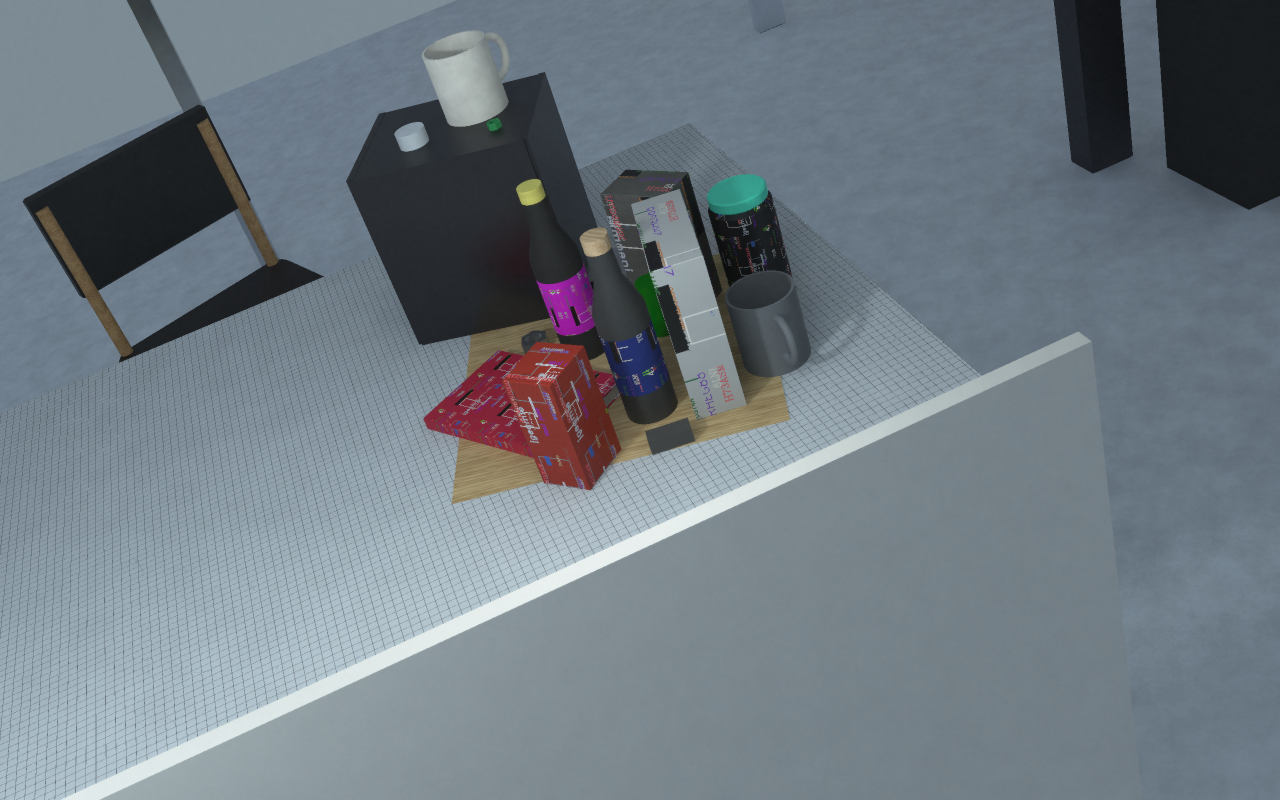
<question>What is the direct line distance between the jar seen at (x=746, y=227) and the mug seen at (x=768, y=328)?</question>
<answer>About 0.15 m</answer>
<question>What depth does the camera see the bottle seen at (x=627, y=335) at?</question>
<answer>About 1.48 m</answer>
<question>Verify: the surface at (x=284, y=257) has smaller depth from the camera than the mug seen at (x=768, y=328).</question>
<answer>No</answer>
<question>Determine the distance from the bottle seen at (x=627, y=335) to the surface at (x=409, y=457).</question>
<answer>About 0.33 m</answer>
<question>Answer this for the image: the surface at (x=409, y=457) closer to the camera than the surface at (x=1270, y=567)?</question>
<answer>Yes</answer>
